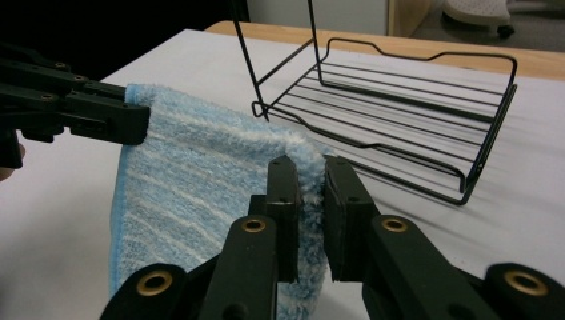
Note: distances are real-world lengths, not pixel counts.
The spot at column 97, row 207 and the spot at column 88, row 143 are 0.140 meters apart.
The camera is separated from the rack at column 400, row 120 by 0.300 meters.
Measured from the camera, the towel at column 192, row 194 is 0.156 meters away.
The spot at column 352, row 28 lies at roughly 1.440 meters from the camera.
